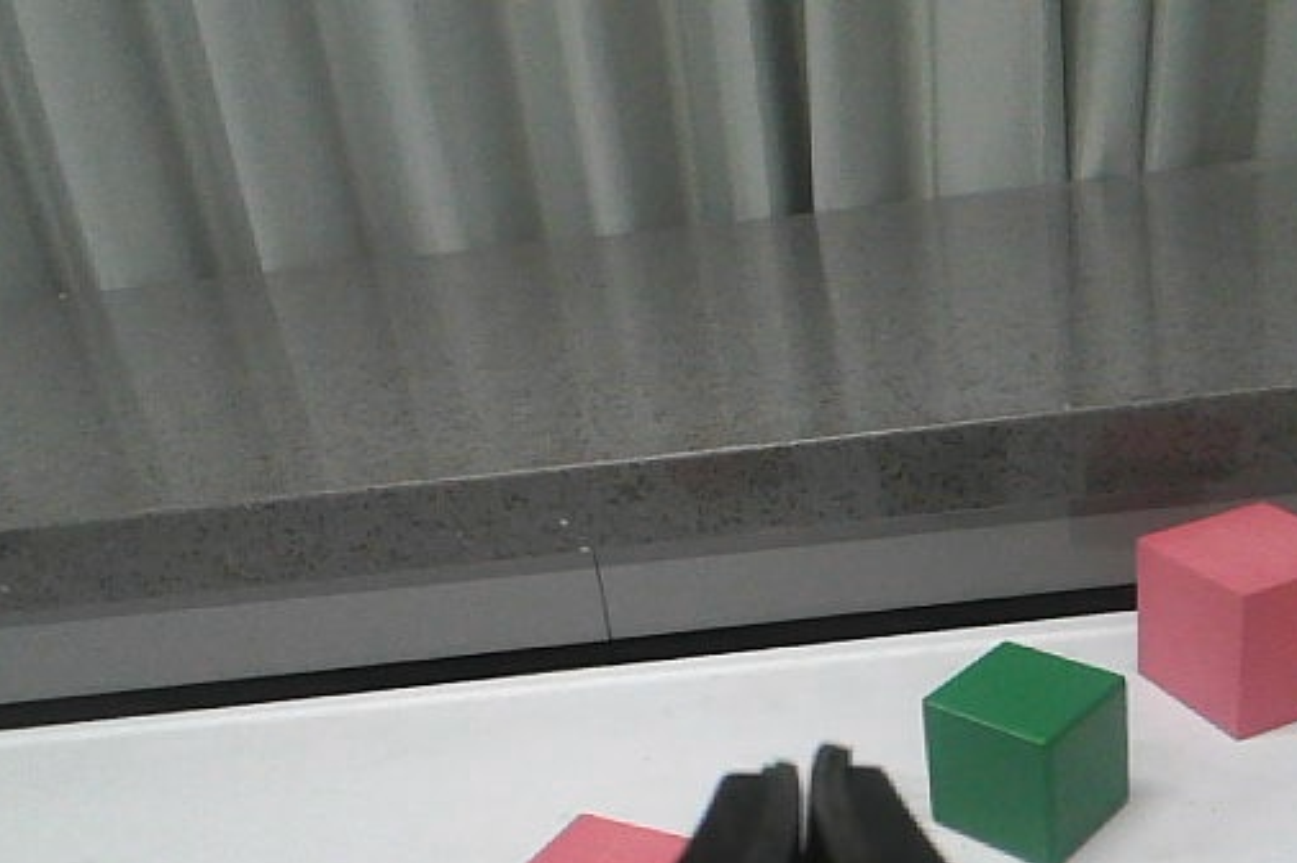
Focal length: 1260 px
the green cube located at (1023, 730) width estimate = 6.5 cm
the green cube located at (1023, 730) distance from lens = 39.1 cm
